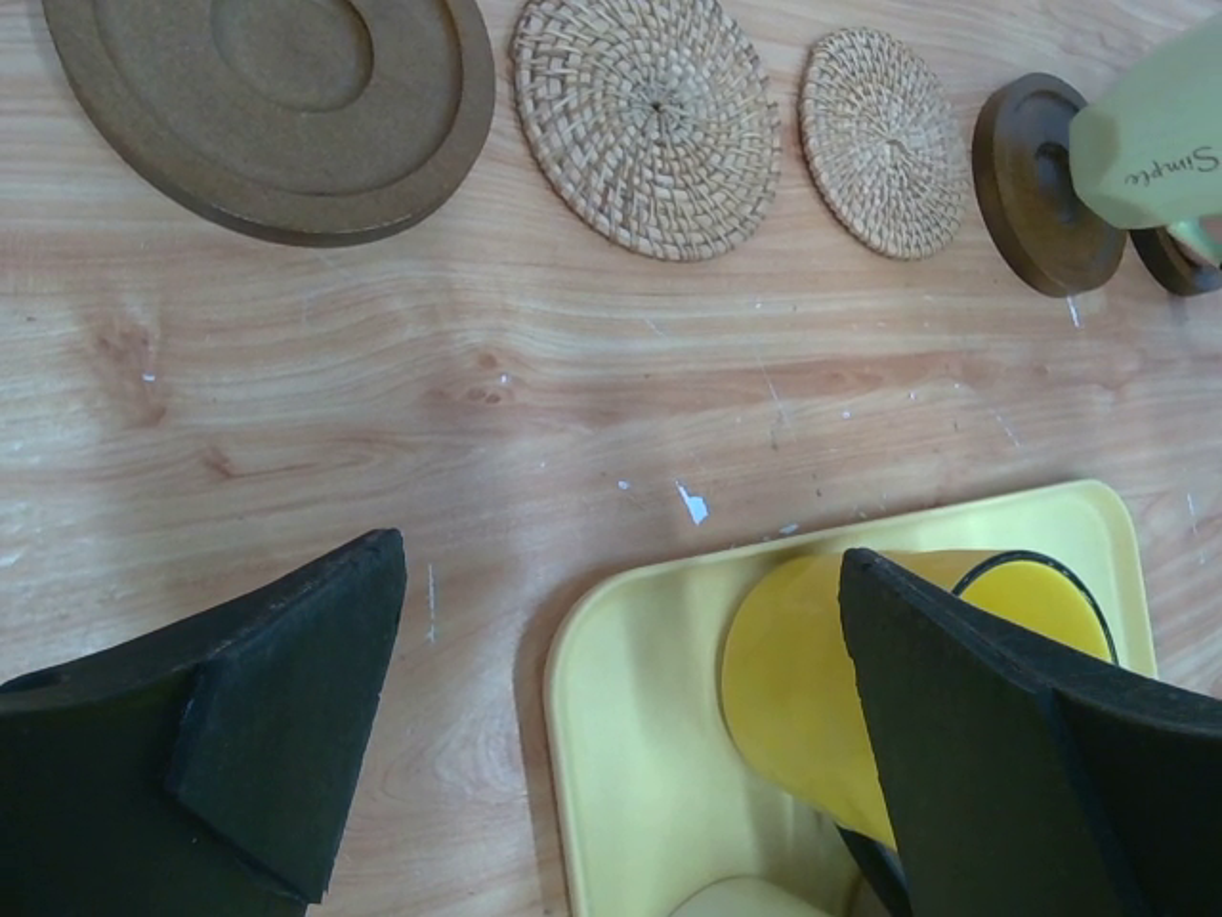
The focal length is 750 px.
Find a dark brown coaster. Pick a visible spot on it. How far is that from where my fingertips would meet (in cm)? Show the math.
Where the fingertips would meet: at (619, 558), depth ≈ 14.9 cm
Dark brown coaster: at (319, 123), depth ≈ 19.9 cm
Ahead = object depth - fingertip depth = 19.9 - 14.9 = 5.0 cm
Right of the fingertips ≈ -8.1 cm
Down from the fingertips ≈ -11.1 cm
Straight-line distance = sqrt(ahead^2 + right^2 + down^2) = sqrt(5.0^2 + (-8.1)^2 + (-11.1)^2) = 14.6 cm
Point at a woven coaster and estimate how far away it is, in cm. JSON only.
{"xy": [652, 125], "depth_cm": 25.4}
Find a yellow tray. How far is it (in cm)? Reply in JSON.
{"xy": [669, 816], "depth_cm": 23.5}
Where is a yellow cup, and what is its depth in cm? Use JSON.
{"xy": [791, 705], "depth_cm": 21.5}
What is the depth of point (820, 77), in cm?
29.4
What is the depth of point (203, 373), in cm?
18.7
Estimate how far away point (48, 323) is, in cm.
17.3
